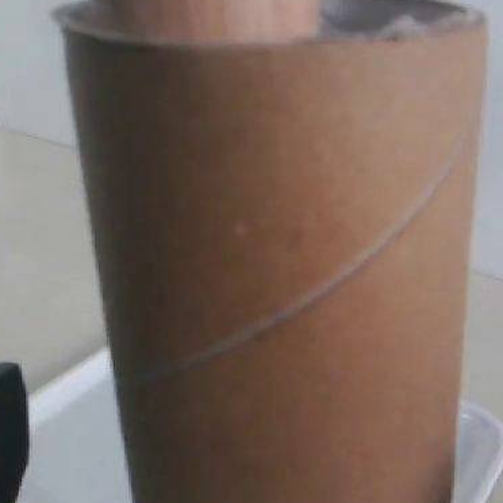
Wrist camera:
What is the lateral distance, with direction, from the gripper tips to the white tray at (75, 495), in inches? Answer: 4.7 in left
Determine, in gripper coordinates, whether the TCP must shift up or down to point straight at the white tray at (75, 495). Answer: down
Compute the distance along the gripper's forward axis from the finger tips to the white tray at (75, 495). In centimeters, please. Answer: 18.5 cm
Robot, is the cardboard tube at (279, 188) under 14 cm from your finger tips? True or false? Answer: true
